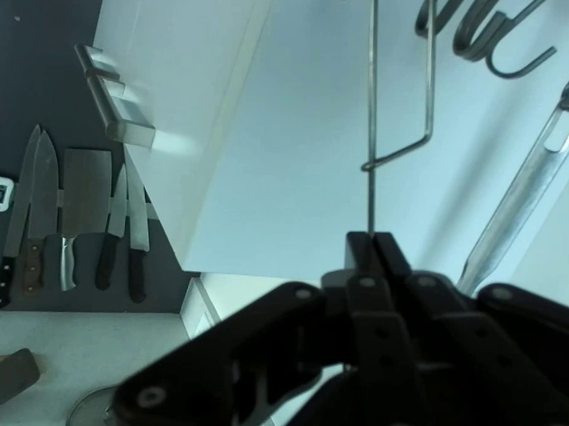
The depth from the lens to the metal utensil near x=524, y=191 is 26.7cm.
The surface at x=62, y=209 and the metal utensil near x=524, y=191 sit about 78.7cm from each other.
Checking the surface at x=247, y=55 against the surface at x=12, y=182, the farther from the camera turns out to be the surface at x=12, y=182.
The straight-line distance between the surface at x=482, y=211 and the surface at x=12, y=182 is 74.6cm.
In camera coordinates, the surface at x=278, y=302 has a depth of 11.5cm.
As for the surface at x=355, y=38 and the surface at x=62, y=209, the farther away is the surface at x=62, y=209.
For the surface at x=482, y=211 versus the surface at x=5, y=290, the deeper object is the surface at x=5, y=290.
